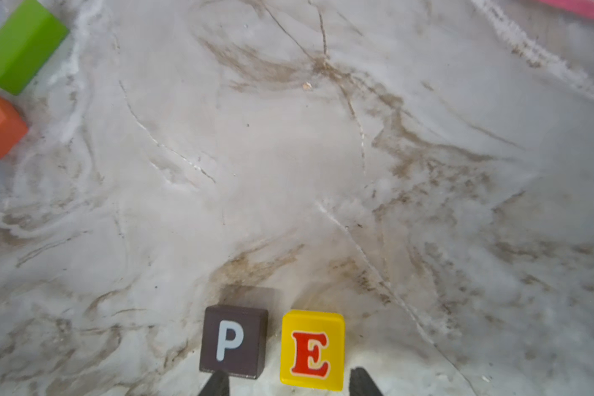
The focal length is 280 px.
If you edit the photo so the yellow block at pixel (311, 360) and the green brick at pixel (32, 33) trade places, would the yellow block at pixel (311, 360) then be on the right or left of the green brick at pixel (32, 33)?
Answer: left
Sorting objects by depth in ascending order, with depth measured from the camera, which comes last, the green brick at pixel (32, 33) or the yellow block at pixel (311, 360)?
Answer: the green brick
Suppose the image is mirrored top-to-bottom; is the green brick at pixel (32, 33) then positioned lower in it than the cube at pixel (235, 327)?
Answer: yes
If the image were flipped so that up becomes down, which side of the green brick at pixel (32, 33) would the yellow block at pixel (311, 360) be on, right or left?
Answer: right
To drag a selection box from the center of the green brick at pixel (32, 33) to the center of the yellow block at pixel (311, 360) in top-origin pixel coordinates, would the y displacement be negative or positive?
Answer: positive
